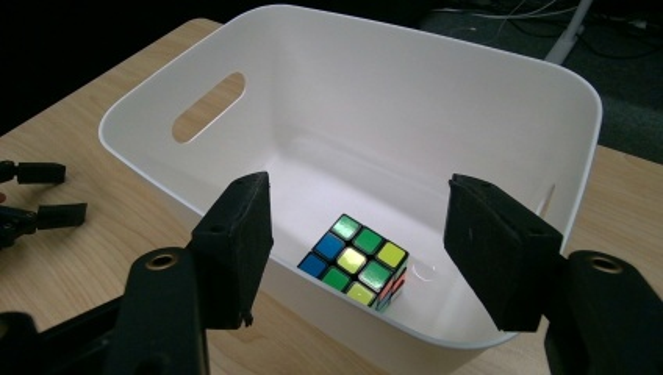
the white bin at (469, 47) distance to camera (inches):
9
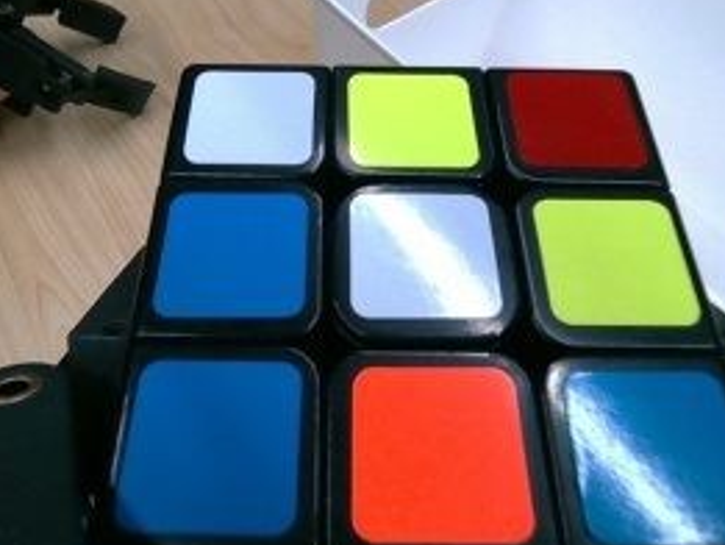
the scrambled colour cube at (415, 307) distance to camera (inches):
2
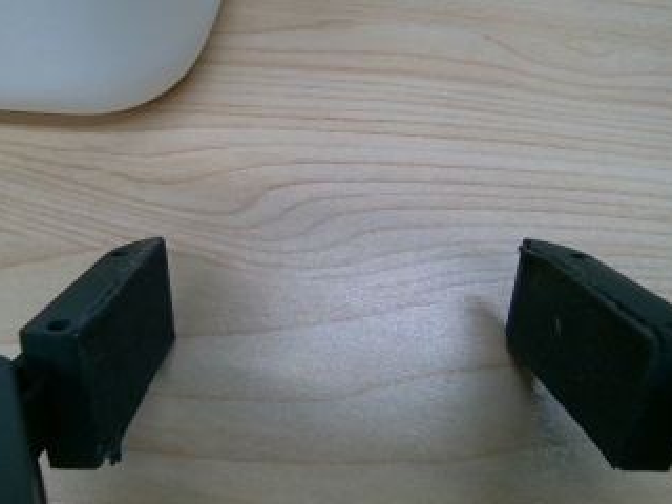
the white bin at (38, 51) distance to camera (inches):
4
